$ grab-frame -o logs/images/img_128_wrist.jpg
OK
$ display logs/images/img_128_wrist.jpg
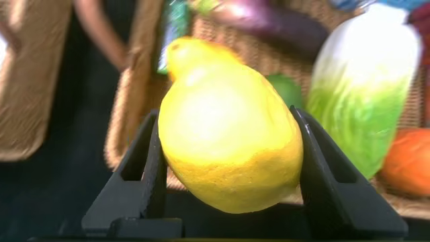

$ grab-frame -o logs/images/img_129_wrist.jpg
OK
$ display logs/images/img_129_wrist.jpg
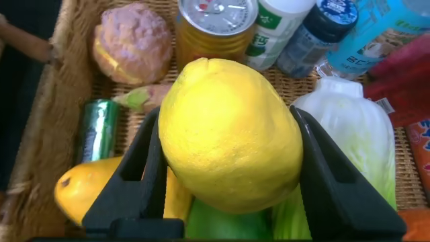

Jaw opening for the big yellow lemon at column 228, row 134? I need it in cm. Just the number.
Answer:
7.6
